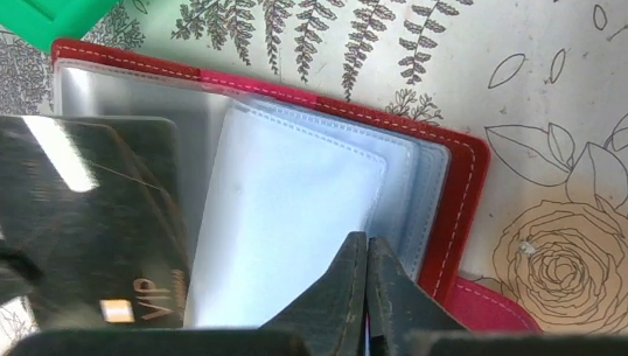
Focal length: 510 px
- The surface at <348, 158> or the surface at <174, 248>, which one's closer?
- The surface at <348, 158>
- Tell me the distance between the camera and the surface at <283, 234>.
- 0.162 meters
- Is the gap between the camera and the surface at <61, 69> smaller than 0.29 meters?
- Yes
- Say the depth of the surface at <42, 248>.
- 0.170 meters
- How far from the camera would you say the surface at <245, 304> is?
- 0.172 meters
